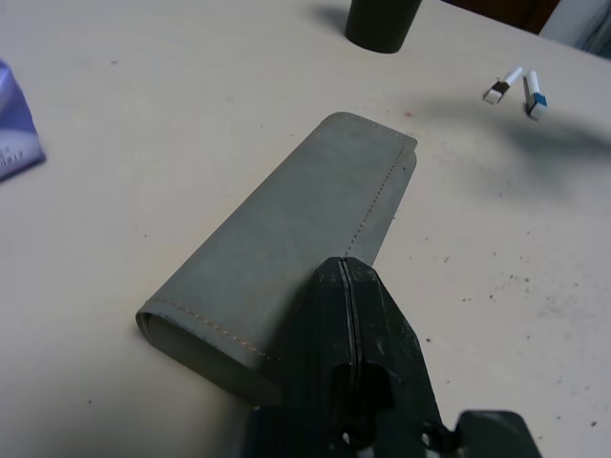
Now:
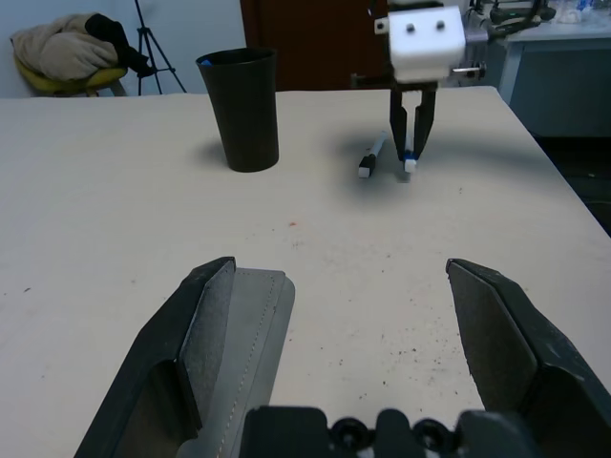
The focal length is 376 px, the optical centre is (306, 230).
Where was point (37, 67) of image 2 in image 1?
out of view
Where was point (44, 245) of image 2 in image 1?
[135, 28]
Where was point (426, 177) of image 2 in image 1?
[558, 128]
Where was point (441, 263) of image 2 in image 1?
[568, 210]
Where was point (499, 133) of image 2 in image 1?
out of view
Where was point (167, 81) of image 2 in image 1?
out of view
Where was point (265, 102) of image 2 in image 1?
out of view
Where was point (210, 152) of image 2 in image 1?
[325, 15]
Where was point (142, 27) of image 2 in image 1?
out of view
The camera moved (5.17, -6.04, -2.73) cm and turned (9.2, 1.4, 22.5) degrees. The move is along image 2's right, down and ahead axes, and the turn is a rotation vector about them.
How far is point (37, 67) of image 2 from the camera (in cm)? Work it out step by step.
In image 1: out of view, so can't triangulate
Depth ≈ 133.2 cm
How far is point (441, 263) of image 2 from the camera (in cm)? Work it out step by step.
In image 1: (568, 210)
Lens distortion: small
With the camera's turn undone = (568, 210) rotated by (-9.2, -1.4, -22.5) degrees = (536, 175)
Shift in x = 536 - 441 = 95 px
Pixels from centre = 536 - 306 = 230 px
Depth = (focal length · move right - pixels from centre · move ahead) / shift = (376 · 5.17 - 230 · (-2.73)) / 95 = (1943.92 - (-627.9)) / 95 = 2571.82 / 95 = 27.1 cm
